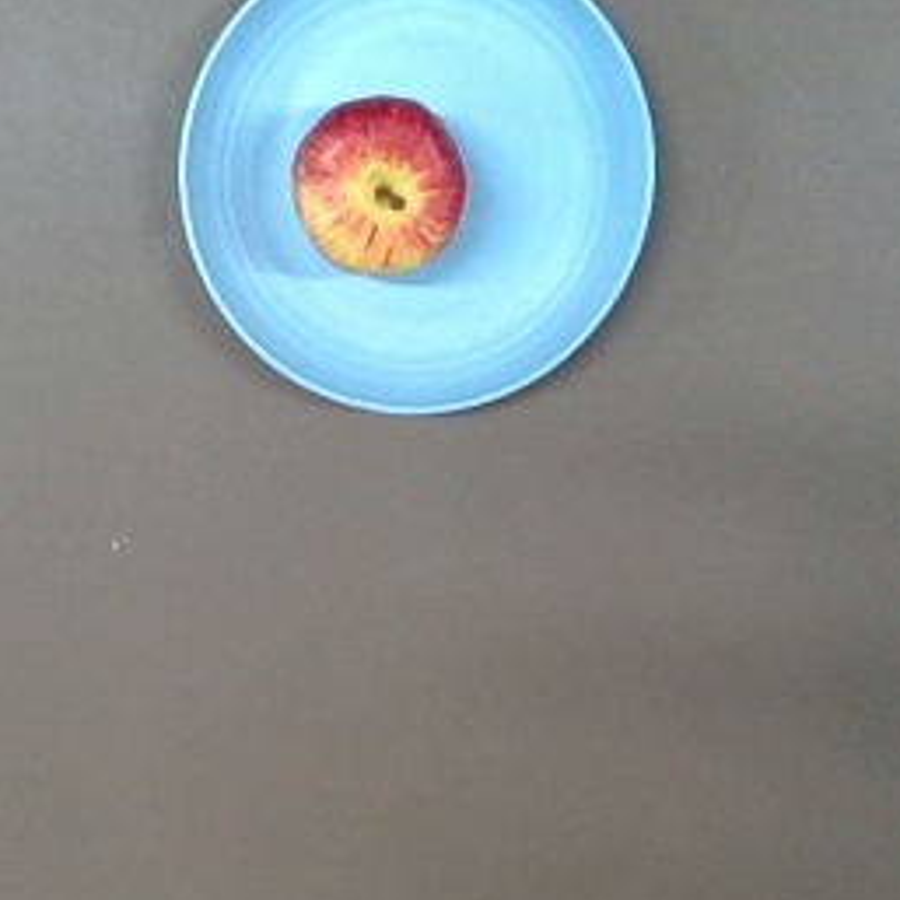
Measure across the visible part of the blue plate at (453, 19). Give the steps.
Real size ≈ 19.9 cm
Opposite edges: (180, 169), (653, 169)
Size in the image = 653 − 180 = 473 px
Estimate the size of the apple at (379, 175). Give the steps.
Real size ≈ 6.5 cm
Opposite edges: (379, 99), (379, 271)
Size in the image = 271 − 99 = 172 px
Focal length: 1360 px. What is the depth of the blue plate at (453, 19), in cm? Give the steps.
Distance from the camera = focal length × real size ÷ size in the image = 1360 × 19.9 ÷ 473 = 57.2 cm
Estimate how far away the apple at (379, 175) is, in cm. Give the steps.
Distance from the camera = focal length × real size ÷ size in the image = 1360 × 6.5 ÷ 172 = 51.4 cm
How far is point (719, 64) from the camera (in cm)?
57.7
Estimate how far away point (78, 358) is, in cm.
61.7
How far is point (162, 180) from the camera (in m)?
0.597
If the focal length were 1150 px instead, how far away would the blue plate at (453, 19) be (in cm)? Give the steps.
Distance from the camera = focal length × real size ÷ size in the image = 1150 × 19.9 ÷ 473 = 48.4 cm
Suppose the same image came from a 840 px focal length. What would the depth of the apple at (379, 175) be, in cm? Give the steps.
Distance from the camera = focal length × real size ÷ size in the image = 840 × 6.5 ÷ 172 = 31.7 cm
